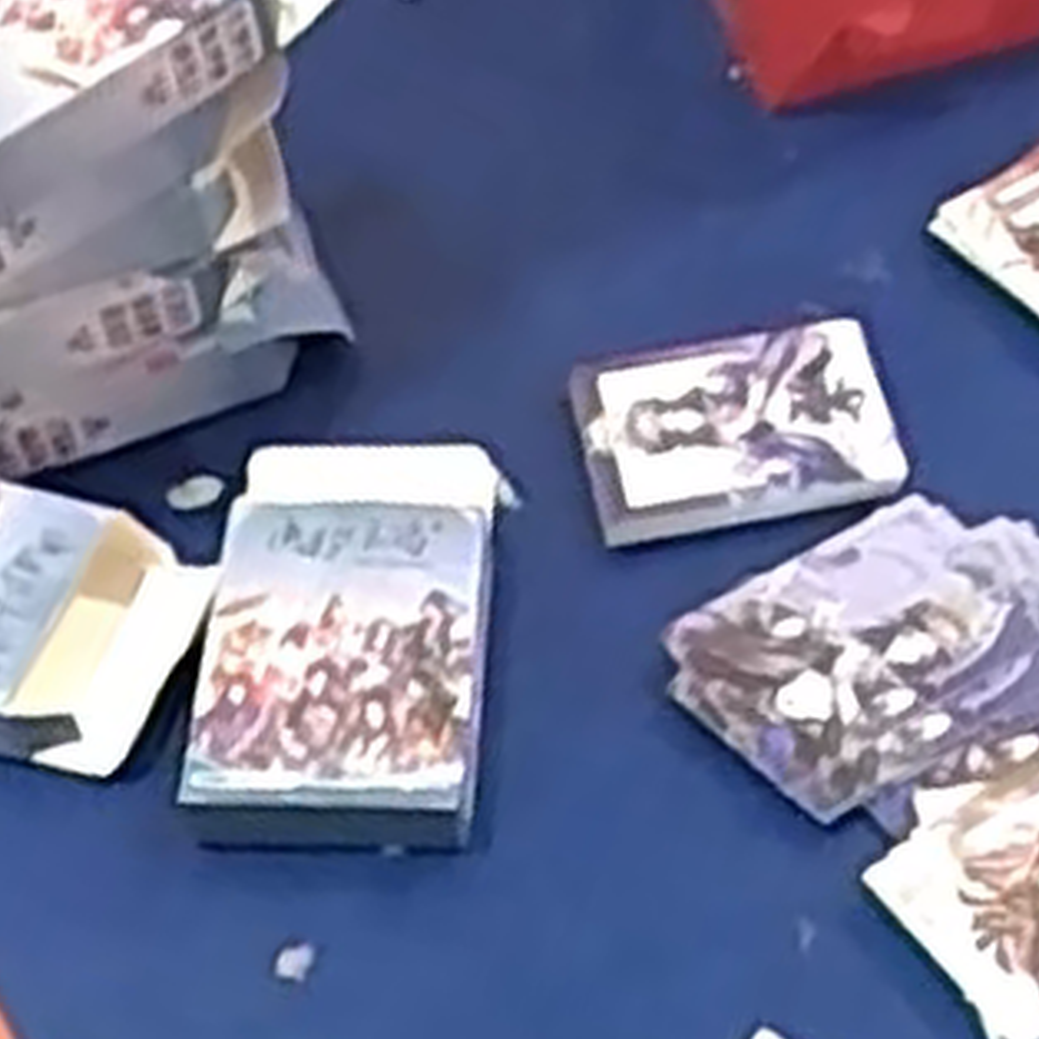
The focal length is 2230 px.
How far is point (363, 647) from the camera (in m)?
0.620
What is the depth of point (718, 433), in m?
0.666
